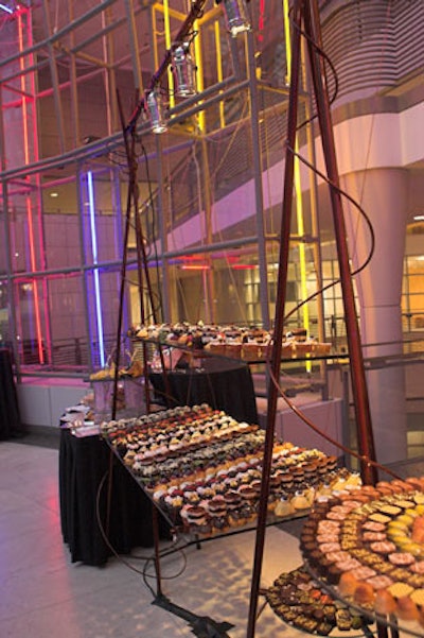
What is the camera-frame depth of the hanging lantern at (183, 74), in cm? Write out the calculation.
Opposite edges: (180, 45), (187, 98)
True span across the line of sight ≈ 21.3 cm
Span in pixels = √((187 − 180)² + (98 − 45)²) = 53 px
Focal length ≈ 600 px
Depth = focal length × true span / span in pixels = 600 × 21.3 / 53 = 241.1 cm
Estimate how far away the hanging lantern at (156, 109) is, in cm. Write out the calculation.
Opposite edges: (152, 90), (160, 134)
True span across the line of sight ≈ 20.7 cm
Span in pixels = √((160 − 152)² + (134 − 90)²) = 45 px
Depth = focal length × true span / span in pixels = 600 × 20.7 / 45 = 276.0 cm
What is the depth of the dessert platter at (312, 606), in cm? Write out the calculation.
Opposite edges: (289, 571), (372, 637)
True span across the line of sight ≈ 36.9 cm
Span in pixels = √((372 − 289)² + (637 − 571)²) = 106 px
Depth = focal length × true span / span in pixels = 600 × 36.9 / 106 = 208.9 cm
